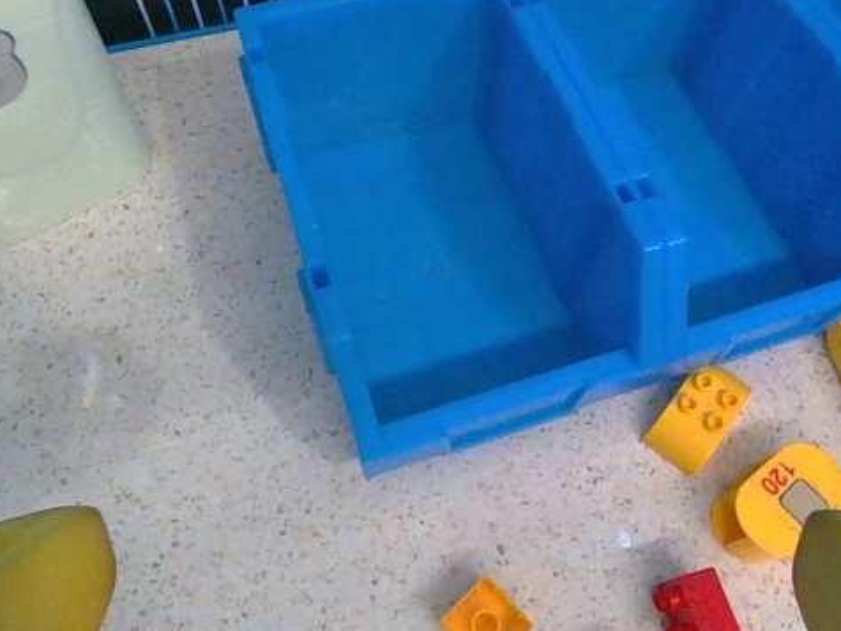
- Which way, left or right, should you tell someone standing behind the camera and facing the same way to turn so the beige bottle at (2, 108) is straight ahead?
- left
- Numbering the items starting from the image's right edge, which gets number 1, the beige bottle at (2, 108) or the yellow block at (693, 426)?
- the yellow block
- To move the yellow block at (693, 426) away from the middle of the image, do I slide it right or left?
- right
- Pulling the blue tray at (590, 170) to centre it in the picture: is the trailing edge its left or right side?
- right
